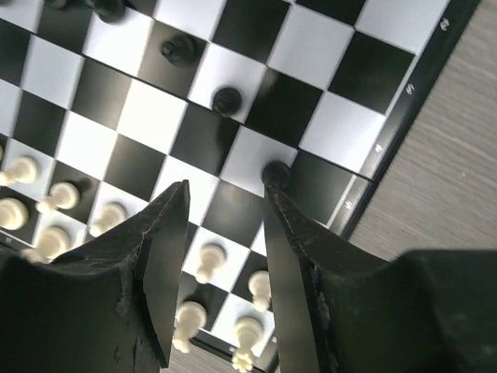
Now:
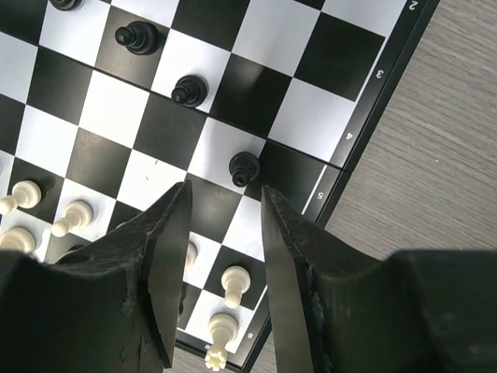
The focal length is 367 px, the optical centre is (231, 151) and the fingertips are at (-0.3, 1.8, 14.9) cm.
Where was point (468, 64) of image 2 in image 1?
[496, 82]
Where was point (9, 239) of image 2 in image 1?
[47, 238]
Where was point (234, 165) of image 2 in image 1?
[266, 174]
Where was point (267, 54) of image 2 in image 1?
[300, 68]
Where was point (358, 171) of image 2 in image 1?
[385, 182]
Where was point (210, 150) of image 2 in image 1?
[243, 158]
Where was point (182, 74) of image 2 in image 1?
[218, 85]
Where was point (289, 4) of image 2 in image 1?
[323, 21]
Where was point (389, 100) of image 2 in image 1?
[417, 114]
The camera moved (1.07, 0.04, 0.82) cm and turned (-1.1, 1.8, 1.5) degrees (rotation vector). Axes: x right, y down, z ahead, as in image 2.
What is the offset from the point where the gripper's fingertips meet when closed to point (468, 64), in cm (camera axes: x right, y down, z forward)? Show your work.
In image 1: (496, 82)
Lens distortion: small, but there's too little parallax to triangulate reliably
Depth ≈ 17.3 cm
Right of the camera = (x − centre x) × depth / focal length = (468 − 231) × 17.3 / 367 = 11.2 cm
Down from the camera = (y − centre y) × depth / focal length = (64 − 151) × 17.3 / 367 = -4.1 cm
Offset = (right, down, depth) − fingertips = (11.2, -4.1, 17.3) − (-0.3, 1.8, 14.9) = (11.5, -5.9, 2.4) cm
Would the fingertips close on that exact spot? no
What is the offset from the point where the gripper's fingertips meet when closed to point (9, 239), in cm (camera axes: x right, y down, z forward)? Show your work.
In image 1: (47, 238)
Lens distortion: small
Without the rotation = (47, 238) rotated by (1.1, -1.8, -1.5) degrees = (36, 237)
Disparity in x = 36 − 9 = 27 px
Pixels from centre = 36 − 231 = -195 px
Depth = (focal length × move right − pixels from centre × move ahead) / disparity = (367 × 1.07 − (-195) × 0.82) / 27 = (392.69 − (-159.9)) / 27 = 552.59 / 27 = 20.5 cm
Right of the camera = (x − centre x) × depth / focal length = (9 − 231) × 20.5 / 367 = -12.4 cm
Down from the camera = (y − centre y) × depth / focal length = (239 − 151) × 20.5 / 367 = 4.9 cm
Offset = (right, down, depth) − fingertips = (-12.4, 4.9, 20.5) − (-0.3, 1.8, 14.9) = (-12.1, 3.1, 5.6) cm
Would the fingertips close on that exact spot? no
